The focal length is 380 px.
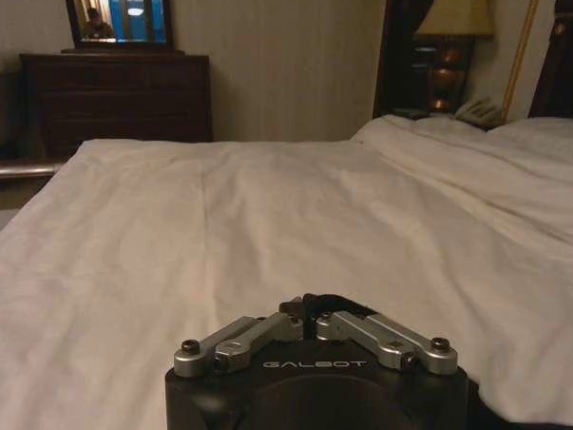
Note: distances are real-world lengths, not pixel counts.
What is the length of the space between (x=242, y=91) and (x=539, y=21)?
2044mm

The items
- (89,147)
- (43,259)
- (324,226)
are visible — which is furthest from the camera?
(89,147)

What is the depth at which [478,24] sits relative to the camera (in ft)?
6.459

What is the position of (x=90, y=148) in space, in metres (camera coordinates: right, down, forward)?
(-0.652, -0.220, 1.235)

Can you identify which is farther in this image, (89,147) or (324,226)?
(89,147)

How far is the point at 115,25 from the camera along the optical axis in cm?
265.6

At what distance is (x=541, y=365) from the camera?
44.5 cm

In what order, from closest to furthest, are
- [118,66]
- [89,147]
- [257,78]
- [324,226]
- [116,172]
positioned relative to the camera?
[324,226]
[116,172]
[89,147]
[118,66]
[257,78]

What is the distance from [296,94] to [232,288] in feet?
9.641

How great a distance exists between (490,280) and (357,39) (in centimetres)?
308.2

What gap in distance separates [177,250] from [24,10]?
2.816 meters

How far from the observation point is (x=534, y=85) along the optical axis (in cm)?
189.9

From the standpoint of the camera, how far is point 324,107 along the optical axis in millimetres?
3364

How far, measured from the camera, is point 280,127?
3.327 meters

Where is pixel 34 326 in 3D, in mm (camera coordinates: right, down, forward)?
(-320, 142, 465)

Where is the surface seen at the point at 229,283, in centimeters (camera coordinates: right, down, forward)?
(-8.6, 10.3, 55.9)

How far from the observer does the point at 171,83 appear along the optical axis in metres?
2.513

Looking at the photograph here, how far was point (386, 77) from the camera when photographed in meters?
3.215

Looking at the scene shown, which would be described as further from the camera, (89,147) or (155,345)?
(89,147)

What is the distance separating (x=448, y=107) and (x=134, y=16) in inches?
88.16

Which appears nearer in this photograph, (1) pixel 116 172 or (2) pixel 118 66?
(1) pixel 116 172

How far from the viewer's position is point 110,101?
245.6 centimetres

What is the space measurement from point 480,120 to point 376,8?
69.43 inches
